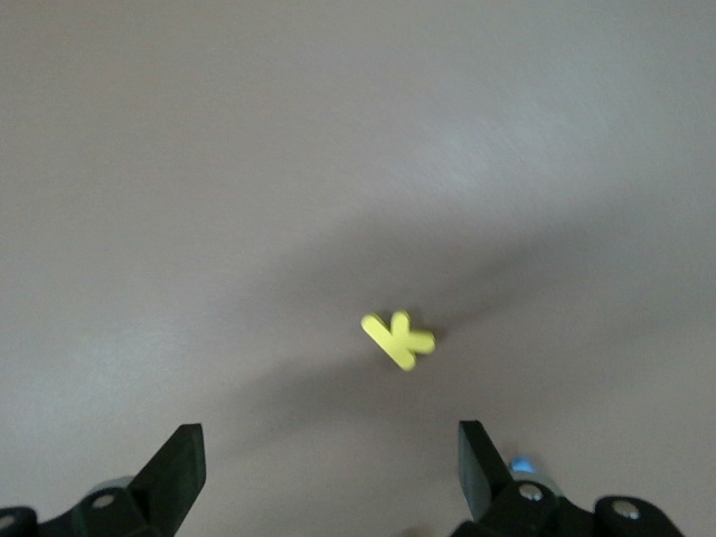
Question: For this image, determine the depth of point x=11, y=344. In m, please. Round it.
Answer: approx. 0.28 metres

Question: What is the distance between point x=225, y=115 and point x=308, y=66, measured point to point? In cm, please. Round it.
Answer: approx. 5 centimetres

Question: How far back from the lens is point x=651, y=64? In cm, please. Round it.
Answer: approx. 19 centimetres

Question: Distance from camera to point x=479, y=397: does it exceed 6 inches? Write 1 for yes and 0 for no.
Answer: 1

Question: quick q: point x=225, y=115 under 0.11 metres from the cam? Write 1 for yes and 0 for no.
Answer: 0

